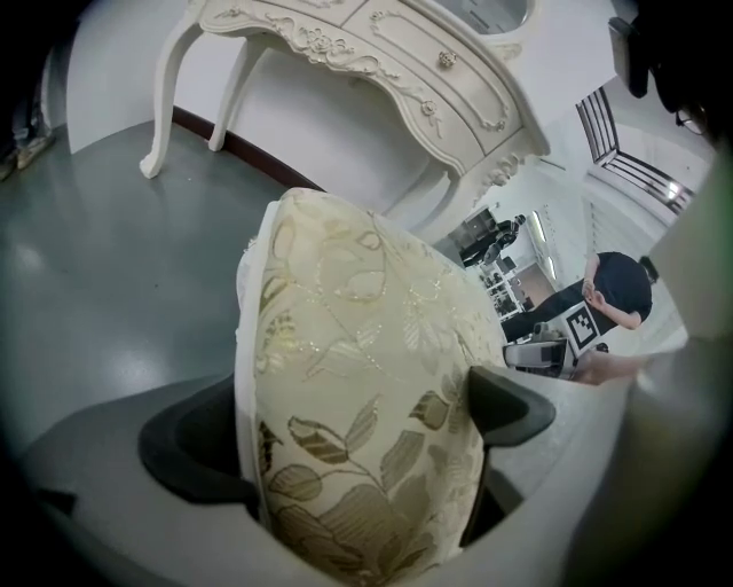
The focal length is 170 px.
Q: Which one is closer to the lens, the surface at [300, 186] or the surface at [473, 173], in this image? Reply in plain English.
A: Looking at the surface at [300, 186] and the surface at [473, 173], what sits nearer the lens is the surface at [473, 173].
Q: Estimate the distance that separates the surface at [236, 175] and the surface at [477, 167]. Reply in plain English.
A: The Euclidean distance from the surface at [236, 175] to the surface at [477, 167] measures 91.2 centimeters.
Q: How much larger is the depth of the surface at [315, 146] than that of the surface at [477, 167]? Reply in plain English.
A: Relative to the surface at [477, 167], the surface at [315, 146] is further back by 31.2 centimeters.
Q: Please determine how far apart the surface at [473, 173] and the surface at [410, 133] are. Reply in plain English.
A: Going straight from the surface at [473, 173] to the surface at [410, 133] covers 16.4 centimeters.
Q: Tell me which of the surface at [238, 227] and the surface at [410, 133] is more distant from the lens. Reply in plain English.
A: When the surface at [238, 227] and the surface at [410, 133] are compared by camera distance, the farther is the surface at [238, 227].
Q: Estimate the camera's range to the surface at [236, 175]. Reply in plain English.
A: The surface at [236, 175] lies at roughly 58.3 centimeters from the camera.
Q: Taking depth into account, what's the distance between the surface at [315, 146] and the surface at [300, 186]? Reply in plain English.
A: From the surface at [315, 146] to the surface at [300, 186] it is 20.6 centimeters.
